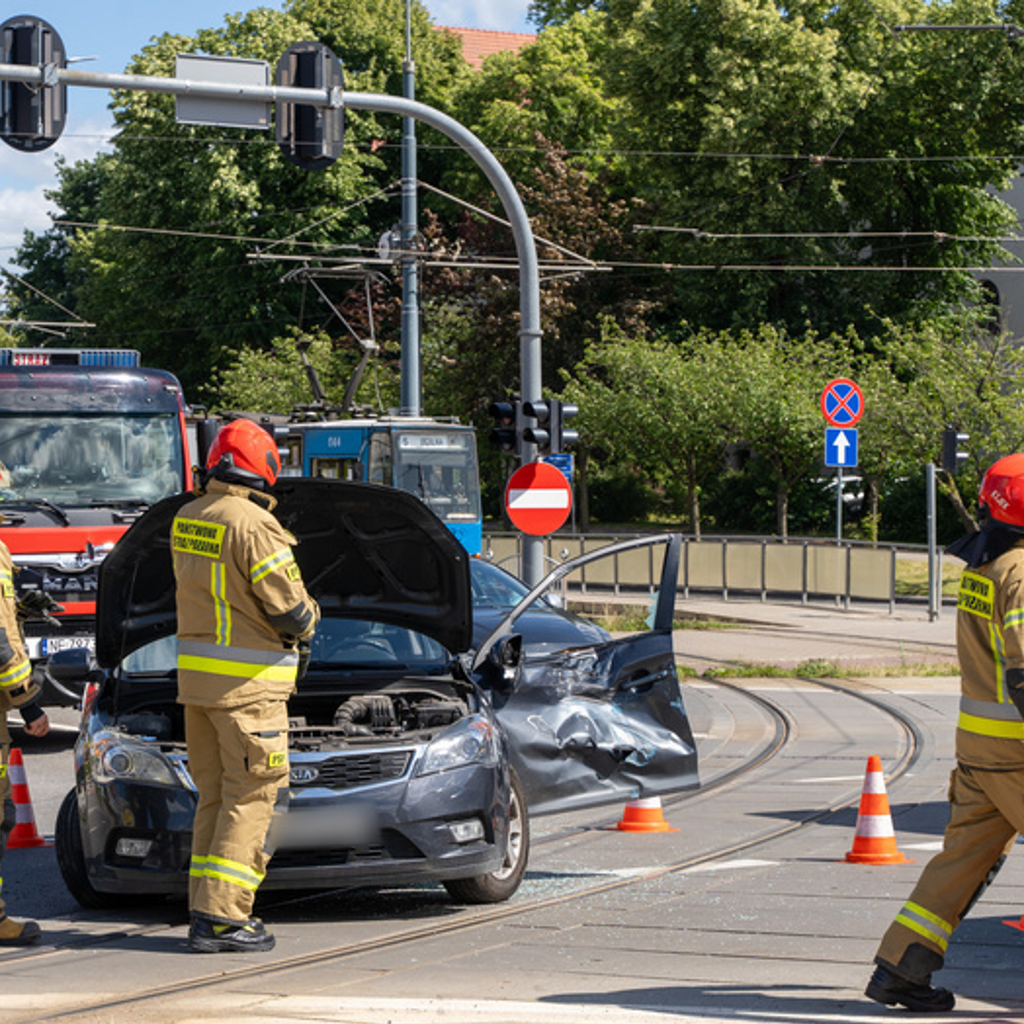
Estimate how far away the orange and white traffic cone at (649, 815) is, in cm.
1110.9
